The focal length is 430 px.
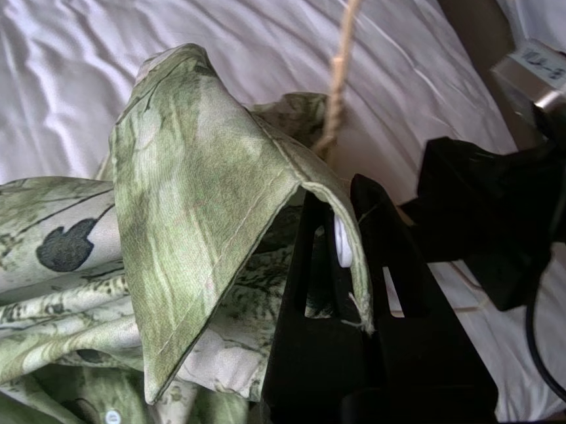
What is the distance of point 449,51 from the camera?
1.922ft

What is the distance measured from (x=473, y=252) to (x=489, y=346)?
0.26 metres

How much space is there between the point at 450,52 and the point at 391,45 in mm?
103

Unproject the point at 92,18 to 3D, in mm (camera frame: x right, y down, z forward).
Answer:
(-194, -197, 436)

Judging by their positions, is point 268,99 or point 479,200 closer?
point 479,200

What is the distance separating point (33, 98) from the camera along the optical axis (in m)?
0.39

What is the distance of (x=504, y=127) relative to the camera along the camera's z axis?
0.57 metres

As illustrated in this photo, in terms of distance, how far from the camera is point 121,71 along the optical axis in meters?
0.43

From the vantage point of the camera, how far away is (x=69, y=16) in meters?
0.43

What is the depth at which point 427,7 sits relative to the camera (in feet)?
1.98

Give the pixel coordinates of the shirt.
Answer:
(194, 185)

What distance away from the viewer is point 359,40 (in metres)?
0.54

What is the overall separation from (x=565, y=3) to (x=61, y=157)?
1094mm

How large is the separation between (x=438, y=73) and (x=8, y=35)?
19.48 inches

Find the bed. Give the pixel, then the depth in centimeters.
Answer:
(18, 67), 39.9 centimeters

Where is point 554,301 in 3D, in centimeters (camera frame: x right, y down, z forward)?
(32.9, 10.9, 49.0)

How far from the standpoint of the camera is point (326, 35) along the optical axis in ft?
1.71

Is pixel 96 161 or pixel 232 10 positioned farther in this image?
pixel 232 10
